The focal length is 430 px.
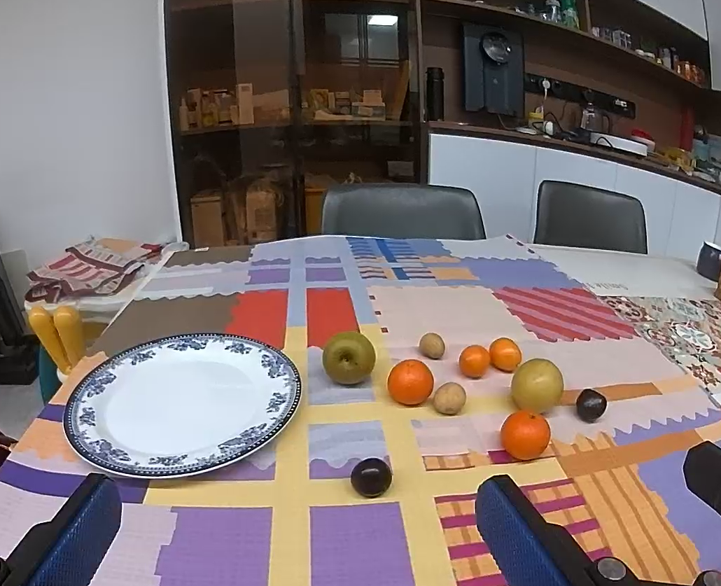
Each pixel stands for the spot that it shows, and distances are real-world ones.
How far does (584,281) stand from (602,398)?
43.6 cm

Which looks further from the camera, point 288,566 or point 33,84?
point 33,84

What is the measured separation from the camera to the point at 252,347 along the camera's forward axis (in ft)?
1.408

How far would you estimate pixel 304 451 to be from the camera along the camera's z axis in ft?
1.006

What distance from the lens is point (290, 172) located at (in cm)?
150.3

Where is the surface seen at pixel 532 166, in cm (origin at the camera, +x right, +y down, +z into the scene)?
(59.8, -44.5, 136.5)

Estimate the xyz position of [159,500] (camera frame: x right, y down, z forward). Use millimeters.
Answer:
(-136, 141, 248)

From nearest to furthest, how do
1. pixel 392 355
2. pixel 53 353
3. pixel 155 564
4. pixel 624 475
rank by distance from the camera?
1. pixel 155 564
2. pixel 624 475
3. pixel 392 355
4. pixel 53 353

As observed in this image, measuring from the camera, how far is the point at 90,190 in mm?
1542

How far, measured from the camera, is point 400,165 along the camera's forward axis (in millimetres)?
1627

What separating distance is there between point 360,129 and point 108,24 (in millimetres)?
1148

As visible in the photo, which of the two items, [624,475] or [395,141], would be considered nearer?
[624,475]

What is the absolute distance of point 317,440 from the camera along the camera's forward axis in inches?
12.61

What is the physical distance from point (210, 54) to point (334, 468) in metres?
1.510

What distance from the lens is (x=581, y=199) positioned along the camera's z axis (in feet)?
3.516

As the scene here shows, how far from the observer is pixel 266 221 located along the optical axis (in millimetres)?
1531

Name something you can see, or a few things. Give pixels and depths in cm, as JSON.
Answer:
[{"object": "patchwork cloth", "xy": [276, 580], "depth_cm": 20.2}, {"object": "dark plum", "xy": [370, 477], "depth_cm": 26.5}, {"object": "empty plate", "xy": [185, 402], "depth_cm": 35.1}]

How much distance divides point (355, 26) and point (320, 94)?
0.313 metres
